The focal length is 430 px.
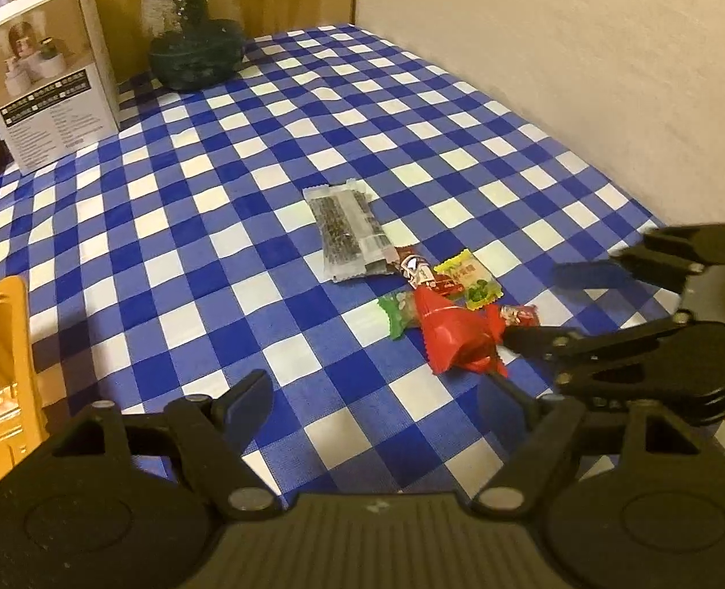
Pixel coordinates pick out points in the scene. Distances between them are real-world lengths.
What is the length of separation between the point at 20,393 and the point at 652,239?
1.191 feet

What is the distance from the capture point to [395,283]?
0.946 feet

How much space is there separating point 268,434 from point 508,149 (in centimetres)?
34.5

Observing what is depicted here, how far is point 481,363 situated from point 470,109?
1.061 feet

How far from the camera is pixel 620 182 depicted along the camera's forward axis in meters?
0.369

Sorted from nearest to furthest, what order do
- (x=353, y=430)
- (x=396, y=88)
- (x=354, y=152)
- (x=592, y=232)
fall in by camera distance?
(x=353, y=430) → (x=592, y=232) → (x=354, y=152) → (x=396, y=88)

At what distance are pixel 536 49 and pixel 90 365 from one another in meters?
0.500

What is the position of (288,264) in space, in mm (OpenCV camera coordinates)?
(-52, -21, 296)

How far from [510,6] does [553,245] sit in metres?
0.283

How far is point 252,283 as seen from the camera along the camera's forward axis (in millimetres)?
284

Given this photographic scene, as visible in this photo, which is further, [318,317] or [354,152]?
[354,152]

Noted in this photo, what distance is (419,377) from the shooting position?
0.247m

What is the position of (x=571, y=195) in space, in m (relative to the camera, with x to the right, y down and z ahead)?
(0.194, -0.091, 0.356)

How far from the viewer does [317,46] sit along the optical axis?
535mm

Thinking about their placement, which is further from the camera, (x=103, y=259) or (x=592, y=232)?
(x=592, y=232)

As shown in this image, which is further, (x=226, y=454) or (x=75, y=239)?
(x=75, y=239)

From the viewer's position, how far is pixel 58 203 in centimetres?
33.2

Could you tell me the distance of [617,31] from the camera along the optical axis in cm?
28.6

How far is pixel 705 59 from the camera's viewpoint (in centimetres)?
22.6

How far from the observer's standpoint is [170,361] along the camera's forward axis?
24.6 cm

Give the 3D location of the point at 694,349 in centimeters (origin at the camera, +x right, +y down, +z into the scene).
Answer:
(13.8, 2.5, 13.8)

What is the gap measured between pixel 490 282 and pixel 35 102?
47.1 centimetres

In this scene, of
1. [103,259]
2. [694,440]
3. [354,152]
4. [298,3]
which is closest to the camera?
[694,440]
